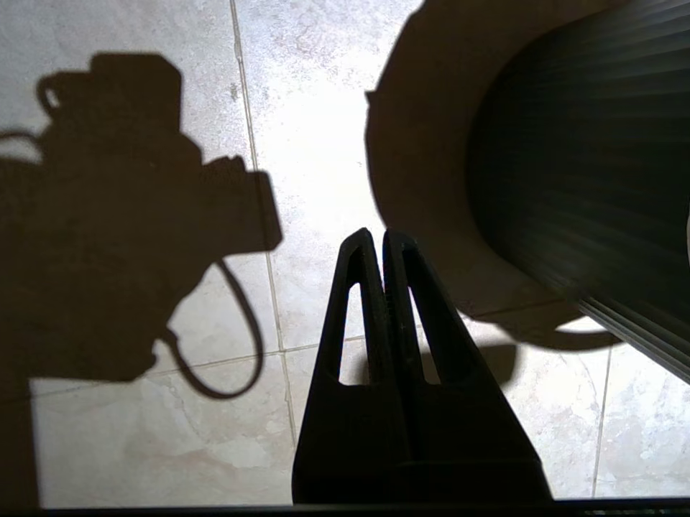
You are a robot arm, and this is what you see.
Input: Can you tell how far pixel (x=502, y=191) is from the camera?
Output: 316 millimeters
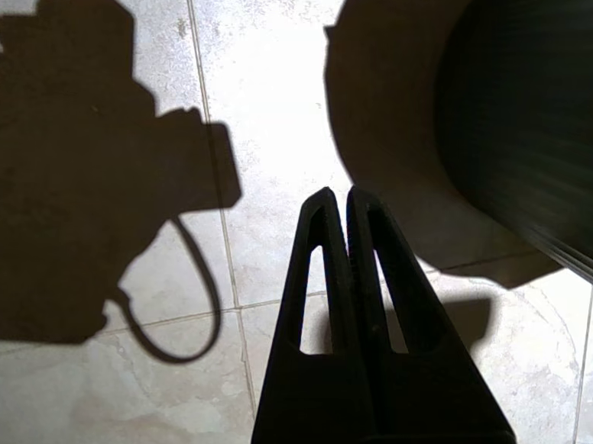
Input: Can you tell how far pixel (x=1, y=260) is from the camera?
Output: 336 millimeters
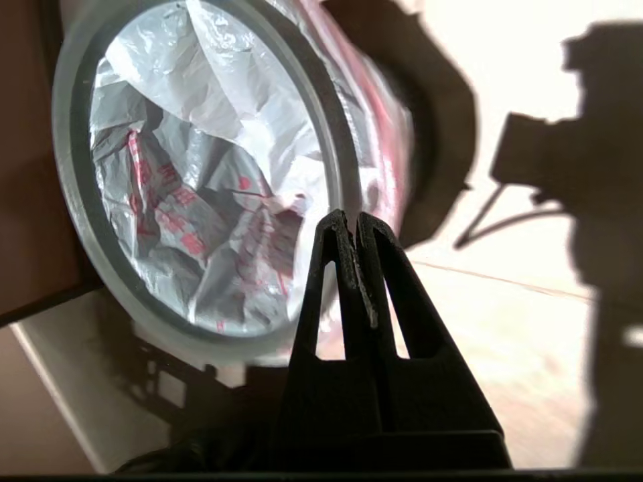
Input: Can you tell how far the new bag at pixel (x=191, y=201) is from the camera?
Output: 378 millimeters
